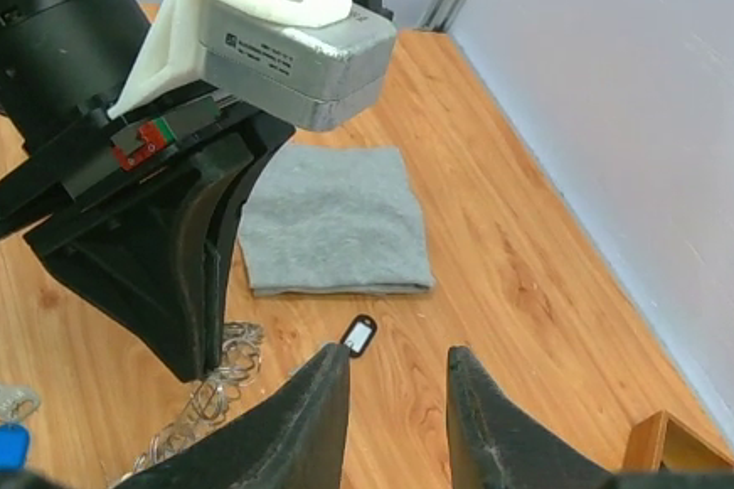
1. To move the blue tag located at 9,440 toward the frame edge it is already nearest, should the wrist yaw left or right?
right
2. To make the small key located at 12,402's bounding box enclose the grey cloth square as well, do you extend it on the right or left side?
right
3. If the grey cloth square and the blue tag located at 9,440 were packed in a box in reverse order from how the photo shows them, which side would the blue tag located at 9,440 be on, left or right?
right
4. To bring the camera into contact with one of the blue tag located at 9,440 or the grey cloth square, which needs more travel?
the grey cloth square
5. A shout from the camera bounces off each object. Which of the blue tag located at 9,440 or the grey cloth square sends its echo back quicker?
the blue tag
